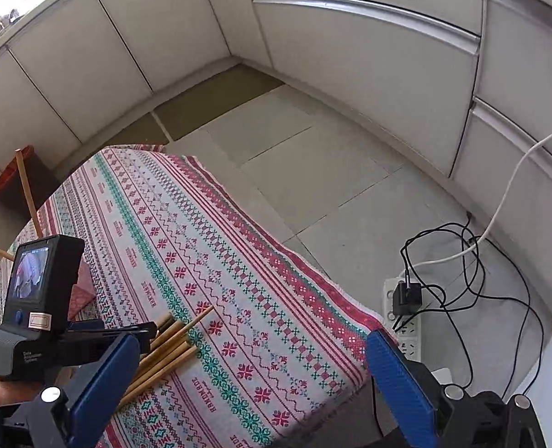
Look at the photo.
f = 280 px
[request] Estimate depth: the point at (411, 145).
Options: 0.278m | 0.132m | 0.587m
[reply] 0.587m
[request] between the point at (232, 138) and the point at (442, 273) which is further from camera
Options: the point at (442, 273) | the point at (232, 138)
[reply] the point at (232, 138)
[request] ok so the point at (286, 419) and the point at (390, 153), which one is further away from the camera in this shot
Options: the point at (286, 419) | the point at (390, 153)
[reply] the point at (390, 153)
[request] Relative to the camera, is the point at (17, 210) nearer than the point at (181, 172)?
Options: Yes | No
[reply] No
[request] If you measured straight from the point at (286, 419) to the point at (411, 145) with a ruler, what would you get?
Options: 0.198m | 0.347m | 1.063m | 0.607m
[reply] 0.607m
